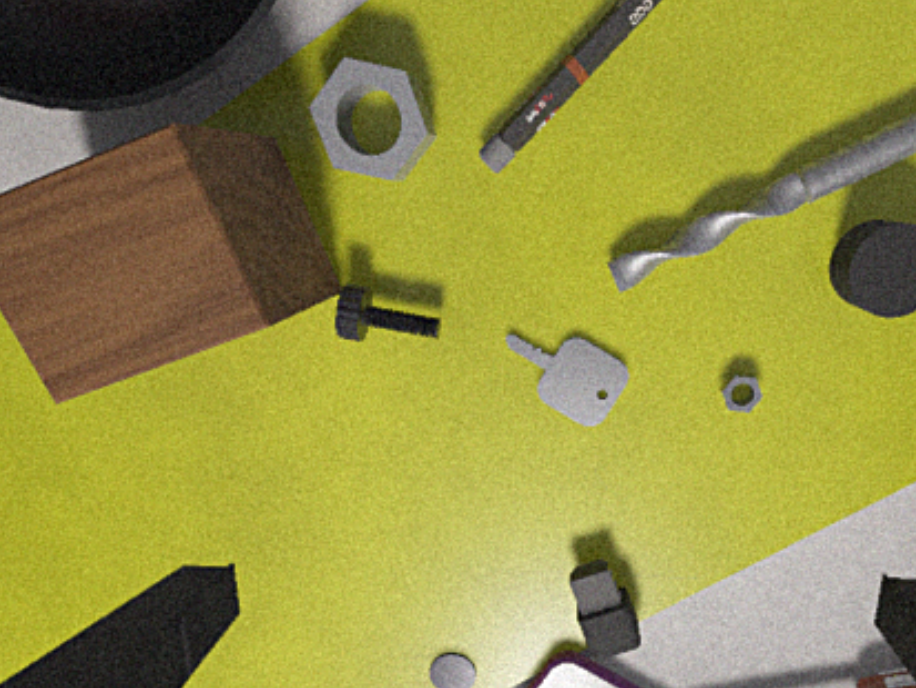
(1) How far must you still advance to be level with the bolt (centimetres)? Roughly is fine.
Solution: ~15 centimeters.
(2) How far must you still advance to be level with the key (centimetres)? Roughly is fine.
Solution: ~16 centimeters.
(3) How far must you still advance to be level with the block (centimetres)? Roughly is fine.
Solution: ~10 centimeters.
